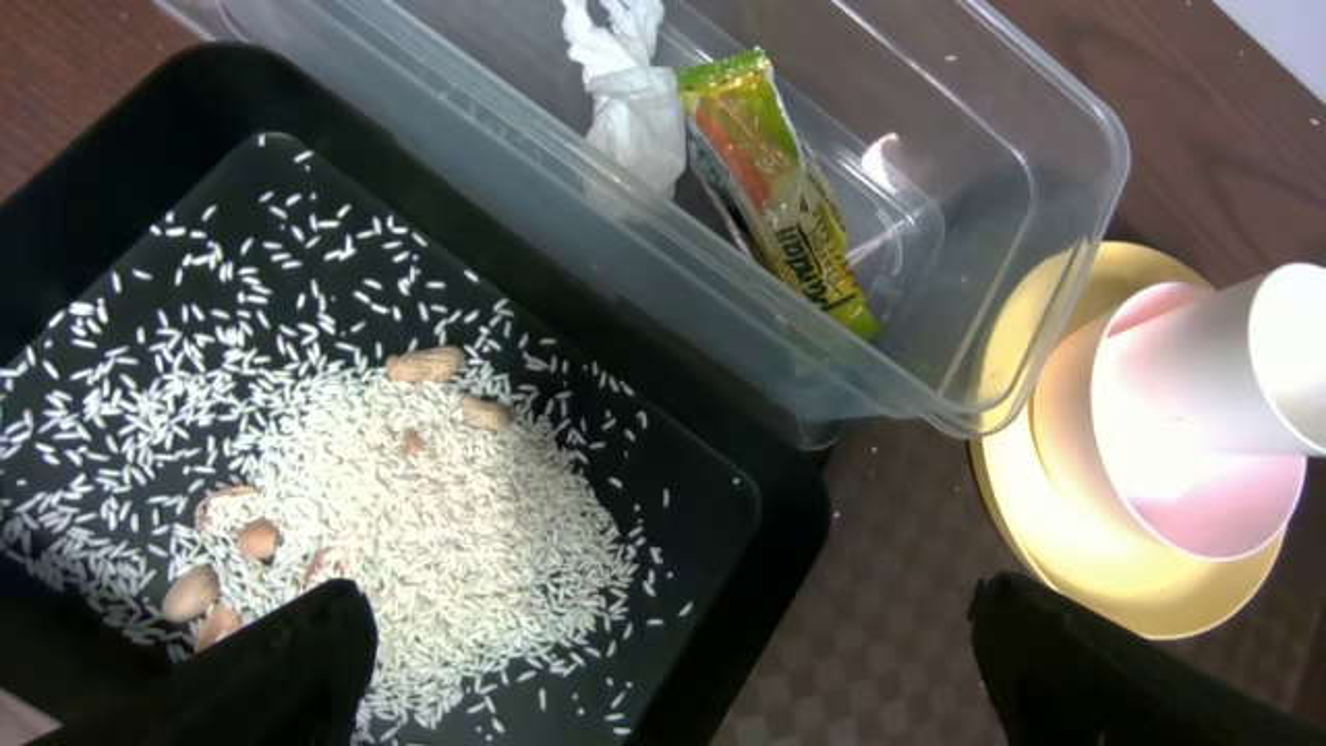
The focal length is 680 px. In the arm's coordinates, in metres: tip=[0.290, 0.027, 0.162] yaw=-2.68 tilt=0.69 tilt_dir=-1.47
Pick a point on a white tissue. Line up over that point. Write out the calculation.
White tissue: at (637, 131)
Where the gripper would land: (536, 540)
Gap right in the picture ≈ 0.026 m
Gap up in the picture ≈ 0.150 m
Picture right, in the arm's axes = (cos(yaw), sin(yaw)) = (cos(-2.68), sin(-2.68)) = (-0.895, -0.445)
Picture up, in the arm's axes = (-sin(yaw), cos(yaw)) = (0.445, -0.895)
Move = gap right × picture right + gap up × picture up = 0.026 × (-0.895, -0.445) + 0.150 × (0.445, -0.895) = (0.043, -0.146) m
Goal = tip + move = (0.290, 0.027) + (0.043, -0.146) = (0.333, -0.119) m
Distance to move = √(0.043² + (-0.146)²) = 0.152 m
Lined up before moving (within 0.02 m)? 0.152 ≥ 0.02, so no
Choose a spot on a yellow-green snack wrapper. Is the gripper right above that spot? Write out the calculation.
Yellow-green snack wrapper: at (761, 175)
Where the gripper would land: (536, 540)
Gap right in the picture ≈ 0.081 m
Gap up in the picture ≈ 0.147 m
Picture right, in the arm's axes = (cos(yaw), sin(yaw)) = (cos(-2.68), sin(-2.68)) = (-0.895, -0.445)
Picture up, in the arm's axes = (-sin(yaw), cos(yaw)) = (0.445, -0.895)
Move = gap right × picture right + gap up × picture up = 0.081 × (-0.895, -0.445) + 0.147 × (0.445, -0.895) = (-0.007, -0.168) m
Goal = tip + move = (0.290, 0.027) + (-0.007, -0.168) = (0.283, -0.141) m
Distance to move = √((-0.007)² + (-0.168)²) = 0.168 m
Lined up (within 0.02 m)? 0.168 ≥ 0.02, so no
